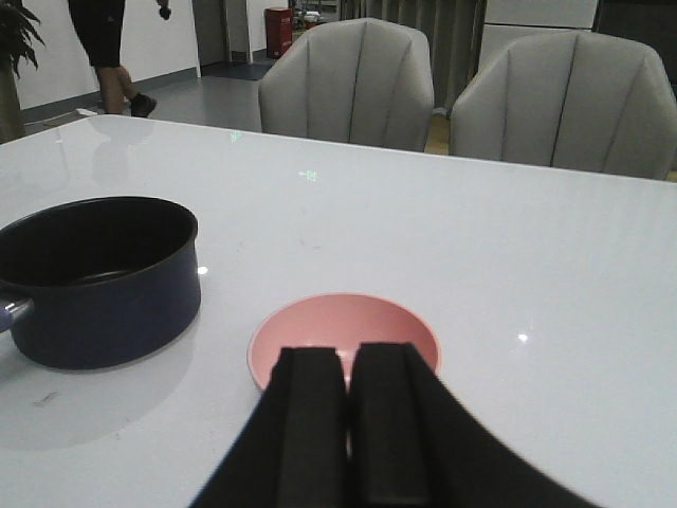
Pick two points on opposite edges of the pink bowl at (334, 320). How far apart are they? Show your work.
True span ≈ 13.4 cm
Edge pixels: (250, 343), (433, 333)
Span in the image = √((433 - 250)² + (343 - 333)²) = 183 px
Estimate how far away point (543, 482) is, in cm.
7.2
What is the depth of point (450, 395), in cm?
9.5
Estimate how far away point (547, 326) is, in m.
0.488
